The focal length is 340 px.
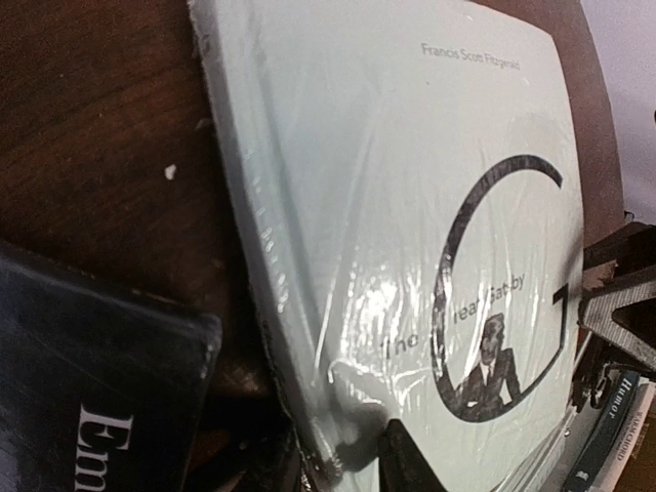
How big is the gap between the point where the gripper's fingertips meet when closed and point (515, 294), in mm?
79

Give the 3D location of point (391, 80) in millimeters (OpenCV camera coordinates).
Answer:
(14, -45, 79)

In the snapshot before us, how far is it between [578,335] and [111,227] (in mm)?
337

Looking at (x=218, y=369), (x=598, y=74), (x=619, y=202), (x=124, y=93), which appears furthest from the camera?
(x=619, y=202)

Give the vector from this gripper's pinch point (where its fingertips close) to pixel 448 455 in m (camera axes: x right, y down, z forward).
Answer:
(0.040, 0.021, 0.016)

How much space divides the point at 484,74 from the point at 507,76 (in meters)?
0.016

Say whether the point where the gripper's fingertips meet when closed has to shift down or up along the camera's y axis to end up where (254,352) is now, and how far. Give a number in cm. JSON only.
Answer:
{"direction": "up", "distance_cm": 2.7}

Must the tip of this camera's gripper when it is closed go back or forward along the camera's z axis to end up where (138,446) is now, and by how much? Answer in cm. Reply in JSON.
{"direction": "back", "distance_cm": 3.8}

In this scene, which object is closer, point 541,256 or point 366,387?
point 366,387

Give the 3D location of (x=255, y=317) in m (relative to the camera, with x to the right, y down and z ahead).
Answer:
(-0.021, 0.016, 0.087)

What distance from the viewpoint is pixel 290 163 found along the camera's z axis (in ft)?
0.228

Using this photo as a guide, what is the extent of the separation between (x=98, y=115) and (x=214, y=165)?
3.1 cm

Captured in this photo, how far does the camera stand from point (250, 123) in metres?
0.064

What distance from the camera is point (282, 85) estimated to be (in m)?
0.066

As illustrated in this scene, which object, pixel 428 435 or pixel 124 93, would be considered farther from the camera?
pixel 428 435

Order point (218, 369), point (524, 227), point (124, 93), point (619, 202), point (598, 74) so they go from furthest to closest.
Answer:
point (619, 202)
point (598, 74)
point (524, 227)
point (218, 369)
point (124, 93)

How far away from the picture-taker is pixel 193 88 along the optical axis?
72mm

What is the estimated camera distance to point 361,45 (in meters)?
0.074

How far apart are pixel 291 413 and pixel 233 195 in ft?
0.188

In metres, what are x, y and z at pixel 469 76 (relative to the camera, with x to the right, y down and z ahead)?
(0.042, -0.057, 0.093)

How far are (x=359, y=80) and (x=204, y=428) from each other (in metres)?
0.098

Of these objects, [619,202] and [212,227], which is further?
[619,202]

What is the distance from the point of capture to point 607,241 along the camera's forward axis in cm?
15.5

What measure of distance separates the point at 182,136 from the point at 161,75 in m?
0.017

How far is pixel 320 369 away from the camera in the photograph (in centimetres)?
8.0

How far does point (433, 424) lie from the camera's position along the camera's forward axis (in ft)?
0.333

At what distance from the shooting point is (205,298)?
0.262ft
